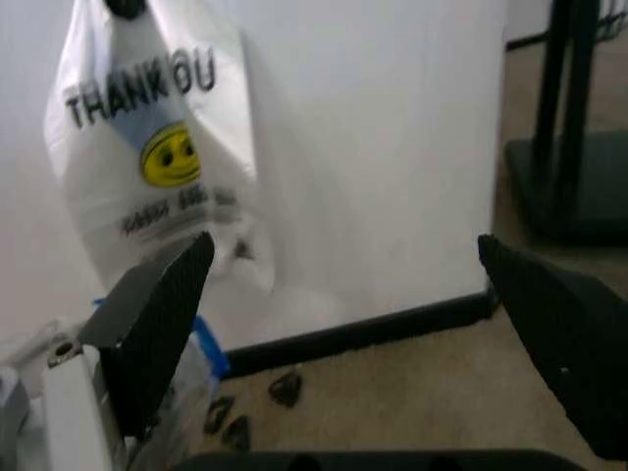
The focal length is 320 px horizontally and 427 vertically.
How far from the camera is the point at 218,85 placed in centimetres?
41.4

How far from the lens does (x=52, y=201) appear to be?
1.658 feet

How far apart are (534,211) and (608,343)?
33.83 inches

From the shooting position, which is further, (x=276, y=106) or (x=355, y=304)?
(x=355, y=304)

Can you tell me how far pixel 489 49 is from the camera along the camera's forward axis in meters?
0.458

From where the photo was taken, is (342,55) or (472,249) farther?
(472,249)

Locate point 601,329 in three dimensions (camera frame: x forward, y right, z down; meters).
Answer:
(0.071, 0.066, 0.015)

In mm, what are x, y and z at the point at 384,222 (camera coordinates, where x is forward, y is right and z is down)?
(547, 126, -22)

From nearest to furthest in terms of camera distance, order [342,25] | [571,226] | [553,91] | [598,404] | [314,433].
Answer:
1. [598,404]
2. [342,25]
3. [314,433]
4. [571,226]
5. [553,91]

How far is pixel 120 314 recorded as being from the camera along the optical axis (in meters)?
0.077

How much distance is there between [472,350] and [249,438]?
42.3cm

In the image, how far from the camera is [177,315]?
9.4 cm

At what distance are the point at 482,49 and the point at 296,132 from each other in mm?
284

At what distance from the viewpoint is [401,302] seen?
61.1 centimetres

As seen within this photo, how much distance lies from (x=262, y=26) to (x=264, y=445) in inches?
19.47

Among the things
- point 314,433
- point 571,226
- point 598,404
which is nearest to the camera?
point 598,404

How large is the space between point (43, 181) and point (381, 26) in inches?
21.27

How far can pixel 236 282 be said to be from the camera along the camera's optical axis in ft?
1.885

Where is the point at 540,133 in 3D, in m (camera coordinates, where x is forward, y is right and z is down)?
(0.920, 0.670, -0.231)

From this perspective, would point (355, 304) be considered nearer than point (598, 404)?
No

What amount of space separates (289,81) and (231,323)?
13.66 inches

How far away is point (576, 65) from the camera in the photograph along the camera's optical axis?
717 millimetres

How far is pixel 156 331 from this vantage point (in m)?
0.083
